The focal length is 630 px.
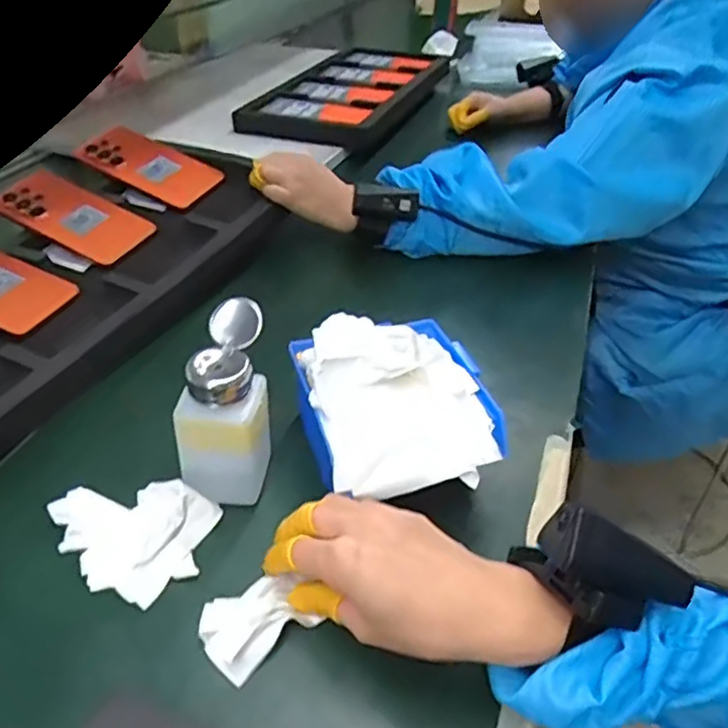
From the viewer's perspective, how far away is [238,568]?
0.39 meters

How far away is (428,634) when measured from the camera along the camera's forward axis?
310mm

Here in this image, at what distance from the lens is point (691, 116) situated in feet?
2.17

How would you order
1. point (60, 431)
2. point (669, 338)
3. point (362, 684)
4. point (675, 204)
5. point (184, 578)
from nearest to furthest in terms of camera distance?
point (362, 684), point (184, 578), point (60, 431), point (675, 204), point (669, 338)

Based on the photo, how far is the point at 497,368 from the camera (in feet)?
2.17

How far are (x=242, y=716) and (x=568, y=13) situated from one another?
0.79m

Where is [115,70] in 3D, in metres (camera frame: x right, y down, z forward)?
(-0.402, -0.475, 1.020)

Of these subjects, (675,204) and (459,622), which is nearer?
(459,622)

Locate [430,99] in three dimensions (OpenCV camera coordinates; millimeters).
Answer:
(127, -504, 1200)

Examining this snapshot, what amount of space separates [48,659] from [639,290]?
2.749ft

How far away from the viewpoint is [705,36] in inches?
25.39

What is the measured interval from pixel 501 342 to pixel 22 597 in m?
0.48

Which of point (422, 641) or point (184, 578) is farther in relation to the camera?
point (184, 578)

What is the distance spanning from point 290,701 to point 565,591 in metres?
0.16

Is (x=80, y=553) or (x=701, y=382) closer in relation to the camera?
(x=80, y=553)

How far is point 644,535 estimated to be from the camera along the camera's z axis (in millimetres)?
1190

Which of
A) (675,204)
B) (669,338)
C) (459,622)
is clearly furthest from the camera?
(669,338)

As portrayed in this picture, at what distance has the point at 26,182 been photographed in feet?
2.17

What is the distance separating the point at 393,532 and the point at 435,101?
3.456 feet

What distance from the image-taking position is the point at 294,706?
0.33 meters

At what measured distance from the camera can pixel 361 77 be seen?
3.430 ft

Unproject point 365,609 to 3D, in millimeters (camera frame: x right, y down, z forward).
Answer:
(1, 124, 319)

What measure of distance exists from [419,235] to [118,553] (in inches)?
17.08
